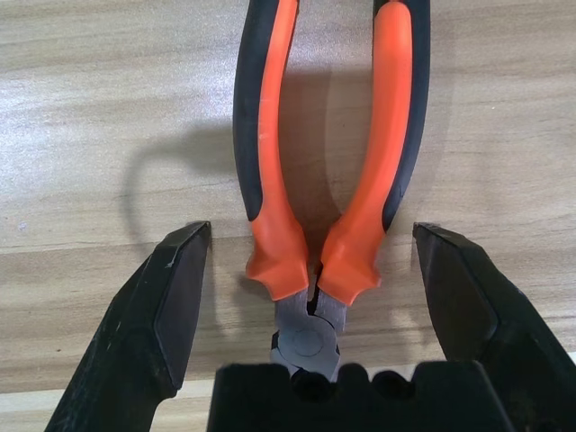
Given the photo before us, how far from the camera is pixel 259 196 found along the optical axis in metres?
0.108

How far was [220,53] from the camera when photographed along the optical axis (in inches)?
4.49

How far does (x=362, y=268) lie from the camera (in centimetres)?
11.1

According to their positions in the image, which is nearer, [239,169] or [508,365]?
[508,365]

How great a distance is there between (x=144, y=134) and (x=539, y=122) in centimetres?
12.9

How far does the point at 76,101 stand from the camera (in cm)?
11.6

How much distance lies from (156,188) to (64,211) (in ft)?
0.113

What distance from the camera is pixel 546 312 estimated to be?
132 millimetres

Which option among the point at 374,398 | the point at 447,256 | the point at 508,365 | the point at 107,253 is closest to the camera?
the point at 374,398

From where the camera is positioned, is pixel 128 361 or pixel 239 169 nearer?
pixel 128 361

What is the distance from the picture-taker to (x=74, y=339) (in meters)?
0.133

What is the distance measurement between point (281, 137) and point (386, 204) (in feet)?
0.139

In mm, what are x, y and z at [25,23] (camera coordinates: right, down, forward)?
(-81, -59, 111)

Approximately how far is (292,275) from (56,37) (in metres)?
0.106

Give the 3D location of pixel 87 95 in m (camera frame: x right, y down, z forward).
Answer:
(-0.064, -0.038, 0.116)

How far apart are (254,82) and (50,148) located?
0.245 ft

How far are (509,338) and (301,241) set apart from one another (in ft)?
0.196

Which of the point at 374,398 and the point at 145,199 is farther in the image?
the point at 145,199

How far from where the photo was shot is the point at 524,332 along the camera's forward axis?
0.241 ft

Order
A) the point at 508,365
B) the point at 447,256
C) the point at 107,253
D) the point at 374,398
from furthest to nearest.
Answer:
the point at 107,253 > the point at 447,256 > the point at 508,365 > the point at 374,398

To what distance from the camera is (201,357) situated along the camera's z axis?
134 mm

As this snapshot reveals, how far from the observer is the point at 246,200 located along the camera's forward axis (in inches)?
4.31

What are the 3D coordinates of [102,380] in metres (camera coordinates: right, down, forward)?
(-0.034, 0.031, 0.065)
